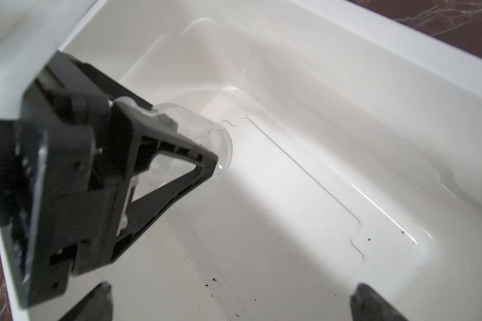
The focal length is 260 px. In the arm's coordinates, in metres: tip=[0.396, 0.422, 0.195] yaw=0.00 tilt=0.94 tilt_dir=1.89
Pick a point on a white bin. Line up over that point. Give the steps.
White bin: pixel (415, 175)
Going straight down, the gripper lands at: (301, 277)
Error right in the picture: about 0.093 m
Error up in the picture: about 0.061 m
Picture right, in the arm's axes = (cos(yaw), sin(yaw)) = (cos(0.00), sin(0.00)) = (1.000, 0.000)
Picture up, in the arm's axes = (-sin(yaw), cos(yaw)) = (0.000, 1.000)
Move = error right * picture right + error up * picture up = 0.093 * (1.000, 0.000) + 0.061 * (0.000, 1.000) = (0.093, 0.061) m
Goal = tip + move = (0.396, 0.422) + (0.093, 0.061) = (0.489, 0.483) m
Distance to move = sqrt(0.093^2 + 0.061^2) = 0.111 m
Lined up before the move (within 0.02 m)? 0.111 >= 0.02, so no
